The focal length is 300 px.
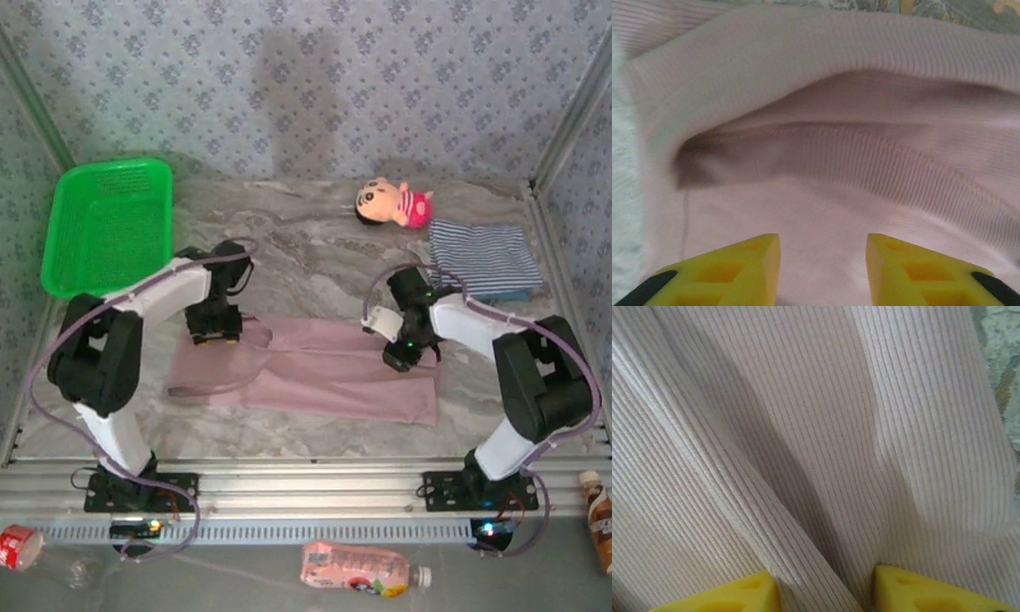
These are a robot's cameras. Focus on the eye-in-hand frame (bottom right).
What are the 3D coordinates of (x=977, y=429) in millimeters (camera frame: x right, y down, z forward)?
(42, -8, 77)

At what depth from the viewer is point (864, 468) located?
83 millimetres

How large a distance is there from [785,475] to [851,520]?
2.3cm

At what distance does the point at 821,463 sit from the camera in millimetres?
82

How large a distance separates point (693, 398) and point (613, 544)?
49 millimetres

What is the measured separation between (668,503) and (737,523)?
21 mm

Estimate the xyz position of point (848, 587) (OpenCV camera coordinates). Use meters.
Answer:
(0.010, 0.039, 0.088)

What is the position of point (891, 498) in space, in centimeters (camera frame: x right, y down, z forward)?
(2.1, 1.1, 8.4)

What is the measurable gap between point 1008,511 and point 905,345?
55 mm

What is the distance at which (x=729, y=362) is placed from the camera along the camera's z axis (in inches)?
3.08

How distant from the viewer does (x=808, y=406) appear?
0.262 feet

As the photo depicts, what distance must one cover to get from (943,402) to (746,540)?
0.205ft

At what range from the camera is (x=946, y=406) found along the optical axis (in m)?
0.075

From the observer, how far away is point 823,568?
0.080 m

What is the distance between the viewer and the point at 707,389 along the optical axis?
79 millimetres

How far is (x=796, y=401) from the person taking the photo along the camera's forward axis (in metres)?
0.080

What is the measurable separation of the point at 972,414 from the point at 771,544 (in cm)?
6.2

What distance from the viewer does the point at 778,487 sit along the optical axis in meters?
0.085
